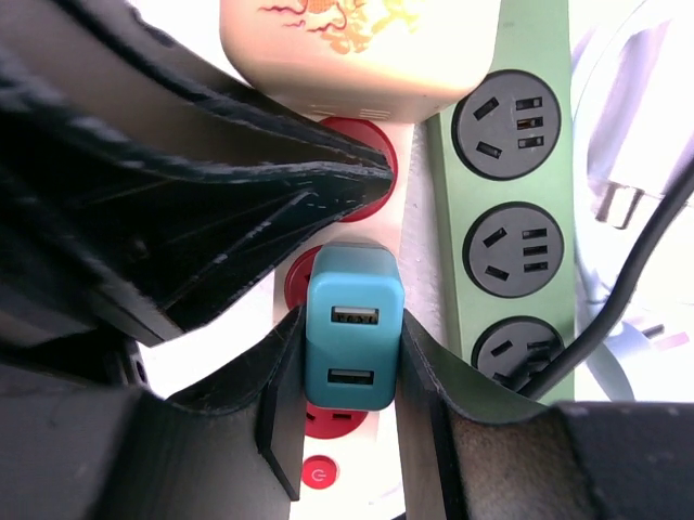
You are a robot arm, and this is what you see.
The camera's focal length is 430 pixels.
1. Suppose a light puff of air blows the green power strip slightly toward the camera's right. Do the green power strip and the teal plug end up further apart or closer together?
Further apart
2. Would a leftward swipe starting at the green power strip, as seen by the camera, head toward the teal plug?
Yes
